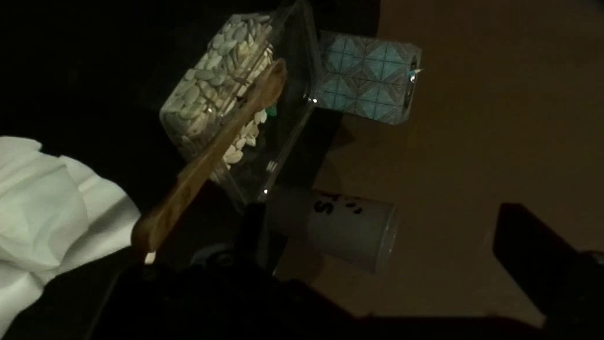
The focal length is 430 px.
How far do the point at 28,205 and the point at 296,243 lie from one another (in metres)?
0.482

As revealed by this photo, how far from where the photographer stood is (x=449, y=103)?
722 mm

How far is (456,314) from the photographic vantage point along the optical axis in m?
0.589

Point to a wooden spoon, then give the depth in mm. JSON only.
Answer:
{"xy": [203, 162], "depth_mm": 253}

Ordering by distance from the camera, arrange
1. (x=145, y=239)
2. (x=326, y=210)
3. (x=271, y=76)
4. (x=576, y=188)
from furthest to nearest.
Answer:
(x=576, y=188), (x=326, y=210), (x=271, y=76), (x=145, y=239)

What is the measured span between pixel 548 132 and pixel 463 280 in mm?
263

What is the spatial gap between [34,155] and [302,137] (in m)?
0.420

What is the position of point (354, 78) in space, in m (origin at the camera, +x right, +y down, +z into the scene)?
(0.070, -0.124, 0.575)

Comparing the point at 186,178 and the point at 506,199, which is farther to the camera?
the point at 506,199

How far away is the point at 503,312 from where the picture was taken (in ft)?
1.884

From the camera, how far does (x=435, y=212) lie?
0.657 meters

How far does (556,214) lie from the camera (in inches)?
23.82

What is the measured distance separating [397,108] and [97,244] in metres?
0.414

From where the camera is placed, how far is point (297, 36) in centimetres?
42.4

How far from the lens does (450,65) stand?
74.9cm

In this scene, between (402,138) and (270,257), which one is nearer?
(270,257)

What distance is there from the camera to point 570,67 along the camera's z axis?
0.684 meters

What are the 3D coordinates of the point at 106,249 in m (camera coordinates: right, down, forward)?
(-0.133, 0.054, 0.289)
